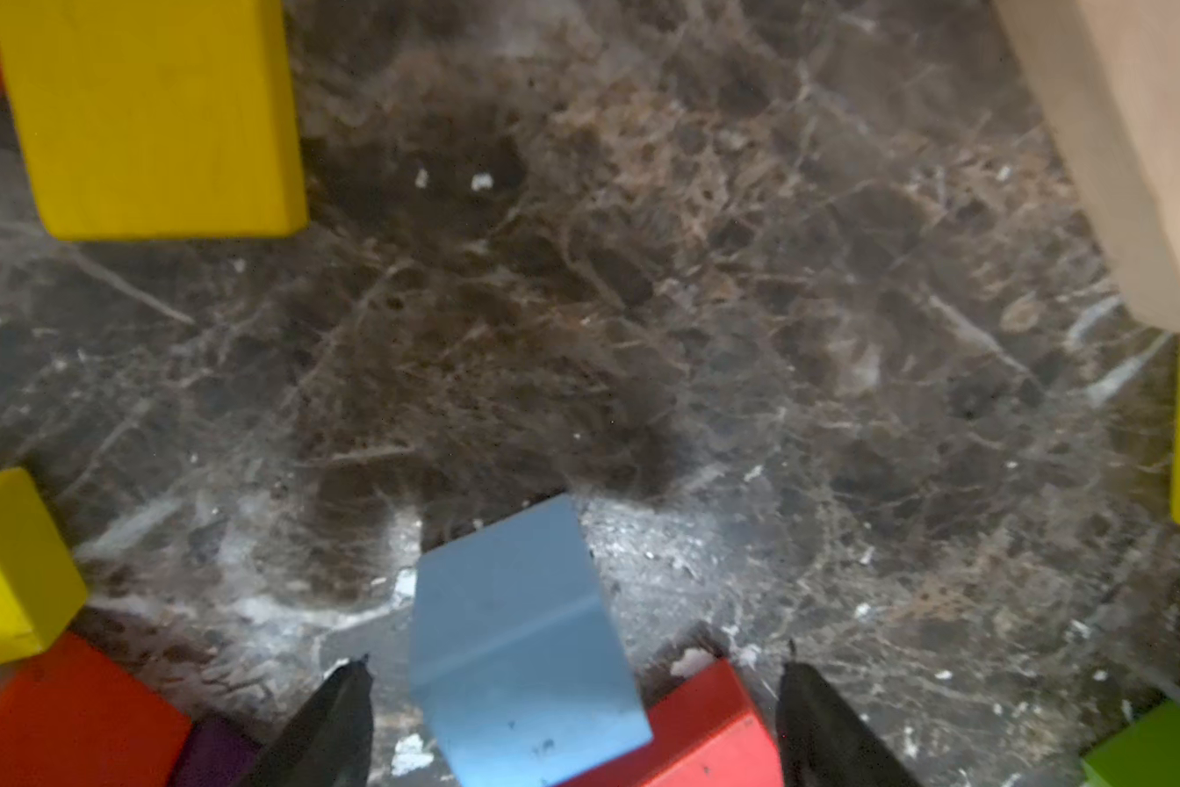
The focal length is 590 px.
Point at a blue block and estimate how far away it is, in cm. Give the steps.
Location: (528, 696)
Endpoints: (418, 702), (609, 618)
Apparent size = √((609 − 418)² + (702 − 618)²) = 209 px
Actual size ≈ 2.9 cm
Depth = focal length × actual size / apparent size = 590 × 2.9 / 209 = 8.2 cm
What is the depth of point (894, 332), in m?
0.12
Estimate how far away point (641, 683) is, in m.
0.13
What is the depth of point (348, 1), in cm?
8.3
